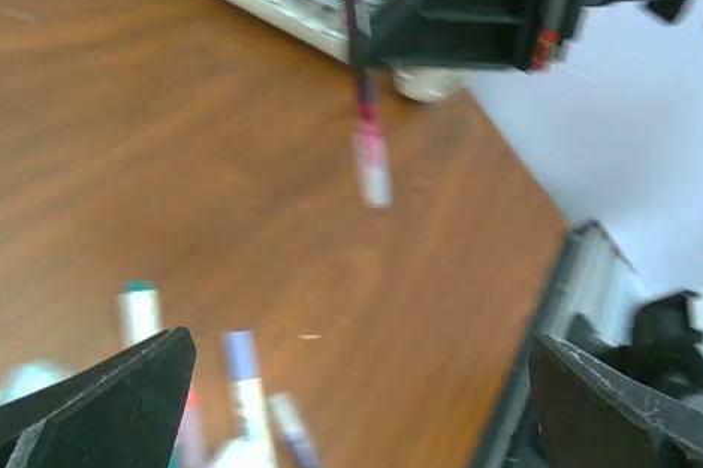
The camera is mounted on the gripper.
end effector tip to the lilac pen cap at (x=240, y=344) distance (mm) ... 225
